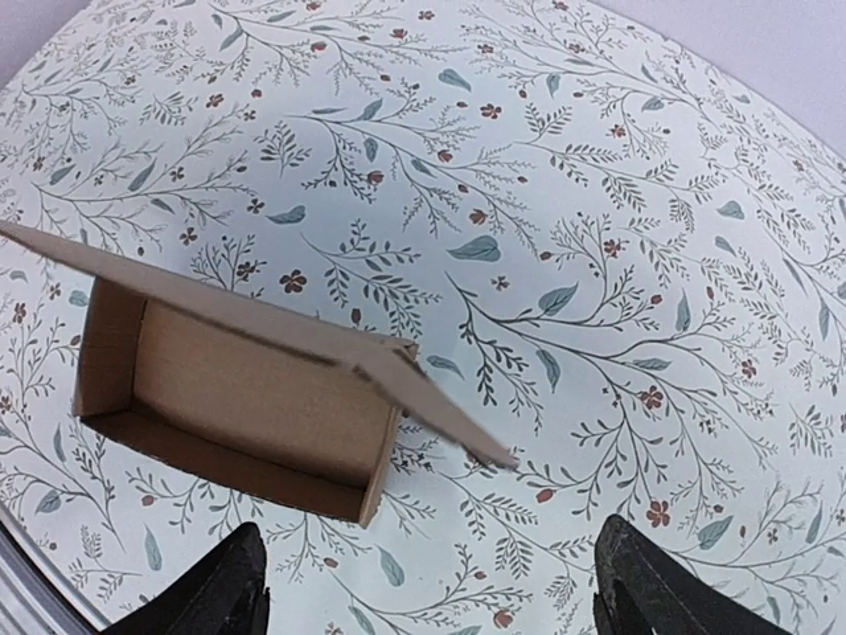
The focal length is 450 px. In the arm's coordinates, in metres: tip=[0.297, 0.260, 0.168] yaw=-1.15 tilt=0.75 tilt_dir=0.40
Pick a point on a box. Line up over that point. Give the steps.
Box: pixel (266, 400)
Going straight down, the gripper lands at: (424, 495)
Offset right in the picture ≈ -0.090 m
Offset up in the picture ≈ 0.053 m
Picture right, in the arm's axes = (cos(yaw), sin(yaw)) = (cos(-1.15), sin(-1.15)) = (0.408, -0.913)
Picture up, in the arm's axes = (-sin(yaw), cos(yaw)) = (0.913, 0.408)
Move = offset right * picture right + offset up * picture up = -0.090 * (0.408, -0.913) + 0.053 * (0.913, 0.408) = (0.012, 0.104) m
New position = tip + move = (0.297, 0.260) + (0.012, 0.104) = (0.309, 0.364) m
Distance to move = sqrt(0.012^2 + 0.104^2) = 0.105 m
Lined up before the move (within 0.02 m)? 0.105 >= 0.02, so no
